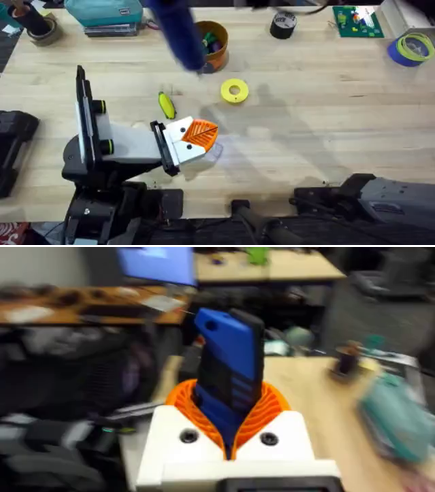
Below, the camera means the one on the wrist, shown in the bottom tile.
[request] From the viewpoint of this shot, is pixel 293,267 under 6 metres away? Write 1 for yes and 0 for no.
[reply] 1
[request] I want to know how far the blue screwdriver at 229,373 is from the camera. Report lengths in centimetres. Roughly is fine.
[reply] 16 centimetres.
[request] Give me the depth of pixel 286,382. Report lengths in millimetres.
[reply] 859 millimetres.
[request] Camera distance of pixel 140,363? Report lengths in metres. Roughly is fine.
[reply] 1.02 metres.
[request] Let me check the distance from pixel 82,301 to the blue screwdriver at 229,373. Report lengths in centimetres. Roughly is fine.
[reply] 201 centimetres.
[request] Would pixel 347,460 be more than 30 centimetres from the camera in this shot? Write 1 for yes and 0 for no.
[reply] 1
